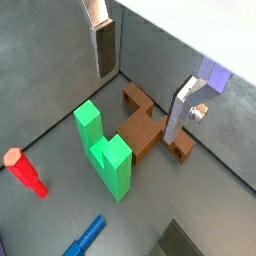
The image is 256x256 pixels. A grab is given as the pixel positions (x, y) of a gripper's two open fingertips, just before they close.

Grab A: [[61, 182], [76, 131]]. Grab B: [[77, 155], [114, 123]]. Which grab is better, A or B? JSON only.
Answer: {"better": "B", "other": "finger_hits_object"}

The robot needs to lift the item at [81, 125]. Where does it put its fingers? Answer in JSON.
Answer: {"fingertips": [[82, 151], [111, 129]]}

